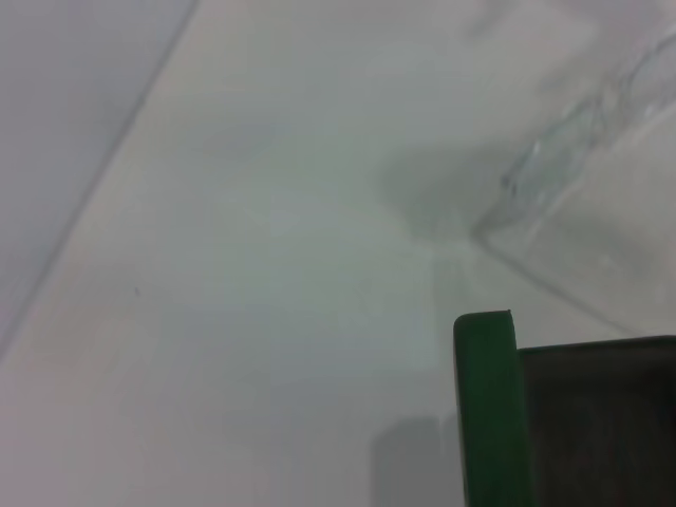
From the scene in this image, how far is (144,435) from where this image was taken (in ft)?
1.161

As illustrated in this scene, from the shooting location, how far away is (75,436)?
0.365 meters

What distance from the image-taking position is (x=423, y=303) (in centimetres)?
34.2

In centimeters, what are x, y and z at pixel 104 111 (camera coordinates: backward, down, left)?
(-42.8, -9.6, 15.0)

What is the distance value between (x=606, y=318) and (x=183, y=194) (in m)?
0.259

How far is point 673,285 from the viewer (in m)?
0.312

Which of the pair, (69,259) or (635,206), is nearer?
(635,206)

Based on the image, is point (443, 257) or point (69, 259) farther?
point (69, 259)

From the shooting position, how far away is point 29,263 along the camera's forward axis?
1.334 feet

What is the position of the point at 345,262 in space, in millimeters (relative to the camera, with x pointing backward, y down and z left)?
(-364, 3, -8)

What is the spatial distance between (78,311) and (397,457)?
216mm

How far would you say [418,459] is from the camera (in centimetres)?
31.1

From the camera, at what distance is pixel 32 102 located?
37.4 cm

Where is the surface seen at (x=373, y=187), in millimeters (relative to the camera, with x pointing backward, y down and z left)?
(-379, -41, -25)

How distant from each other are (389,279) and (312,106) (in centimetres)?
13.4

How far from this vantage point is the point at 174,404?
0.357 meters

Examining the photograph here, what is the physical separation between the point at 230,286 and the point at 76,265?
11.1 cm

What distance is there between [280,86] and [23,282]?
0.677 feet

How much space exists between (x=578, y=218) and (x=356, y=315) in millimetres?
127

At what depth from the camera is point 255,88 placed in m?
0.435
